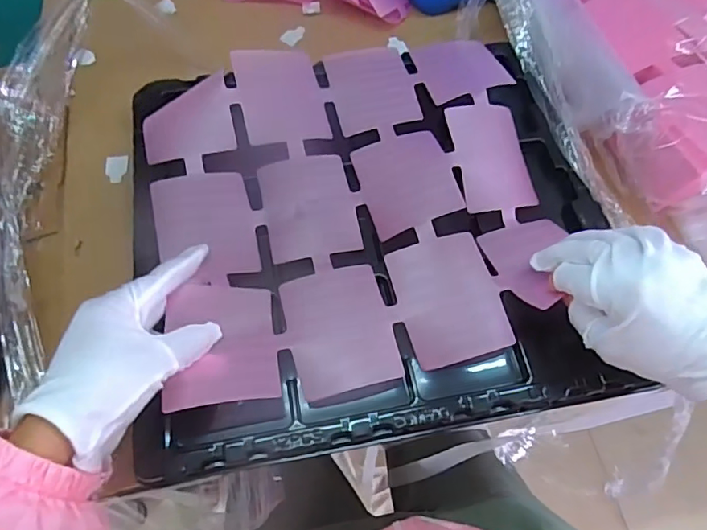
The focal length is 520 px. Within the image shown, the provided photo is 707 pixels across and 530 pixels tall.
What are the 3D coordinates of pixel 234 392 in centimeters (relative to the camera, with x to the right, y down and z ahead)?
(-7.6, 8.1, 33.6)

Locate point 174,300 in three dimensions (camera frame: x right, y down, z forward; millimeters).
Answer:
(-121, 24, 357)

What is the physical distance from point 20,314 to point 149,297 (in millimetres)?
116

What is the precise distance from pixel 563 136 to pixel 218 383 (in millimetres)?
339

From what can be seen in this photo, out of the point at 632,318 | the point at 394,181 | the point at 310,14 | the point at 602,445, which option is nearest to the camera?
the point at 632,318

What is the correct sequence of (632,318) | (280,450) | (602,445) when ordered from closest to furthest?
(632,318) → (280,450) → (602,445)

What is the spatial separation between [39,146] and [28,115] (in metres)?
0.026

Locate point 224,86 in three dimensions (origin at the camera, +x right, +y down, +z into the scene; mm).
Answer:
(-107, -147, 431)

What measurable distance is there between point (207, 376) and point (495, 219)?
9.69 inches

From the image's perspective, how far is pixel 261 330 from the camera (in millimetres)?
370

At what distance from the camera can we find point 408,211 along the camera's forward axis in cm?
40.6

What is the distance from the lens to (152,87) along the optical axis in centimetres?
47.2

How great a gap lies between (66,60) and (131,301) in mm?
268

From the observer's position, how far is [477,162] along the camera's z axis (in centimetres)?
41.8

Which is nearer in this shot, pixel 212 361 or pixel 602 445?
pixel 212 361

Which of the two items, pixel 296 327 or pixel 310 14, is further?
pixel 310 14

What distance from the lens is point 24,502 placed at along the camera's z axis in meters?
0.240

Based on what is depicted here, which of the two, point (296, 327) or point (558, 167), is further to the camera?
point (558, 167)

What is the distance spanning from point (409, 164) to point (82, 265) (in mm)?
273

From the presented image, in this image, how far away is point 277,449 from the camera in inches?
13.24

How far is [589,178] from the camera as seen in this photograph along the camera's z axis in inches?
17.13

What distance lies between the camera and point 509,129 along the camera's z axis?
0.440 m

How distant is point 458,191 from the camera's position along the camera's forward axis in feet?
1.313
